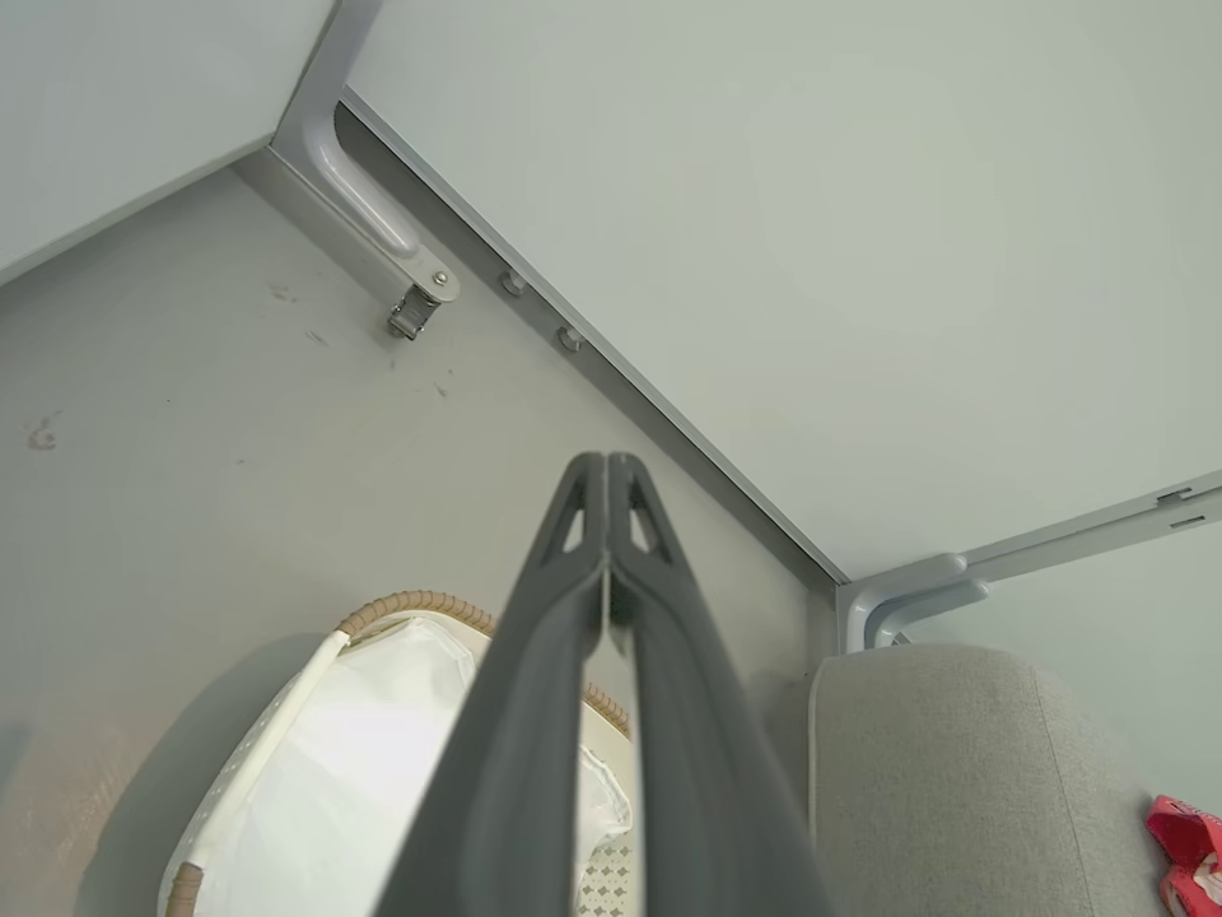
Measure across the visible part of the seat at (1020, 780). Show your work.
True size ≈ 28.0 cm
Edge pixels: (811, 780), (1139, 780)
Size in pixels = 1139 - 811 = 328 px
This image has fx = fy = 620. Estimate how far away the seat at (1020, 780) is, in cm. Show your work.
Distance = focal length · true size / size in pixels = 620 · 28.0 / 328 = 52.9 cm
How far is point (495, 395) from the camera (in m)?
0.694
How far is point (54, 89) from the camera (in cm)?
28.0
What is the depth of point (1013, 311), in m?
0.600
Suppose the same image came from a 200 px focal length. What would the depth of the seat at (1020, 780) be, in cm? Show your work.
Distance = focal length · true size / size in pixels = 200 · 28.0 / 328 = 17.1 cm
